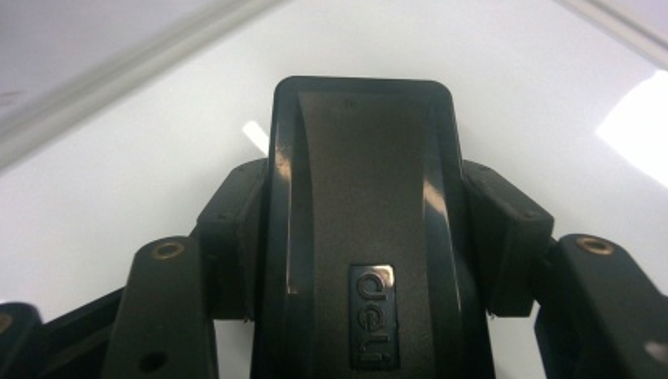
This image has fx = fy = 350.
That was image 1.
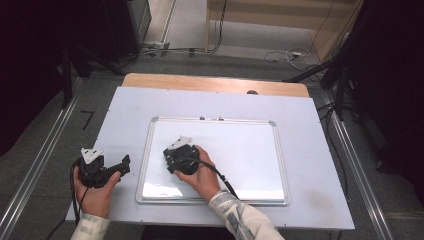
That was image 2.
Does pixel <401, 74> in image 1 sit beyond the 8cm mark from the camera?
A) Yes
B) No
A

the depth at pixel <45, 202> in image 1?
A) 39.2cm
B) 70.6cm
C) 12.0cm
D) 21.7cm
C

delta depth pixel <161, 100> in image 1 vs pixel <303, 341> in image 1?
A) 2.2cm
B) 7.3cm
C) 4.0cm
B

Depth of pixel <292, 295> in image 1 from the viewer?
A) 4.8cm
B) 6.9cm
B

